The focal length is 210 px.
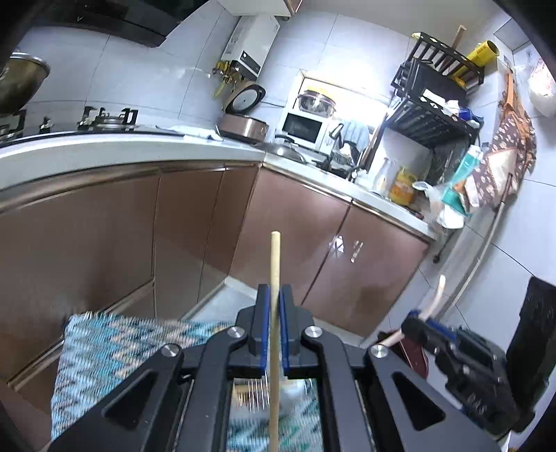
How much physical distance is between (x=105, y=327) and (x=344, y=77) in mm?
1798

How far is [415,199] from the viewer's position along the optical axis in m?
1.148

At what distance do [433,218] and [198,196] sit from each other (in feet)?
3.031

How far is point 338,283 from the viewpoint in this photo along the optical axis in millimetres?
1017

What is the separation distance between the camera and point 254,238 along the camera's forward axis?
3.564 feet

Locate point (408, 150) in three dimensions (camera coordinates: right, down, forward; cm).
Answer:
(91.1, -57.3, 117.8)

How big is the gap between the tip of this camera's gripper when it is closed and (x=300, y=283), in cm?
98.8

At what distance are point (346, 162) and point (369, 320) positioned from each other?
0.976 metres

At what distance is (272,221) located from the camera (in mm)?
1031

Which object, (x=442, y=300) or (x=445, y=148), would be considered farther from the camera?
(x=445, y=148)

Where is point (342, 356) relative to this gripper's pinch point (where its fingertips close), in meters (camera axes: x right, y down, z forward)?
(0.025, 0.009, -0.065)

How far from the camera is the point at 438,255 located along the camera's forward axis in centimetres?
71.0

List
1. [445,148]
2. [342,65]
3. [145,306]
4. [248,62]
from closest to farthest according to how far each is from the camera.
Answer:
1. [145,306]
2. [445,148]
3. [248,62]
4. [342,65]

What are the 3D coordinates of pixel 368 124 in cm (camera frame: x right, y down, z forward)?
(66.8, -78.6, 127.5)

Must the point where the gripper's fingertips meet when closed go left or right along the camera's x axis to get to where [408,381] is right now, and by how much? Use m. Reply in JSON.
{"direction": "right", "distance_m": 0.046}

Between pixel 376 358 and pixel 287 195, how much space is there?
93.4 cm

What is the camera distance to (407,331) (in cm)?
13.6

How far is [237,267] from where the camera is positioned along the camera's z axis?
3.862ft

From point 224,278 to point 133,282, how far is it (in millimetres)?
720

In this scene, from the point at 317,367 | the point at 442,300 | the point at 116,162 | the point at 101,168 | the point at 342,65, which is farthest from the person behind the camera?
the point at 342,65

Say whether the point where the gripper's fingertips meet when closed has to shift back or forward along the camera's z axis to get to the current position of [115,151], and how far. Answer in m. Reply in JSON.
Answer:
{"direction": "forward", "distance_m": 0.142}

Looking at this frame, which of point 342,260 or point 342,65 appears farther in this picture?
point 342,65

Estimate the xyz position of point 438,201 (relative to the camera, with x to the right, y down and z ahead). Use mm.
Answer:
(650, -130, 665)

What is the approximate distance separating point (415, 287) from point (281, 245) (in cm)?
69.5

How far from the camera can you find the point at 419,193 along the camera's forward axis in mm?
1131

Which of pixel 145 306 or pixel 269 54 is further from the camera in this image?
pixel 269 54

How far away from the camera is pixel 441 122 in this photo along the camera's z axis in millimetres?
663
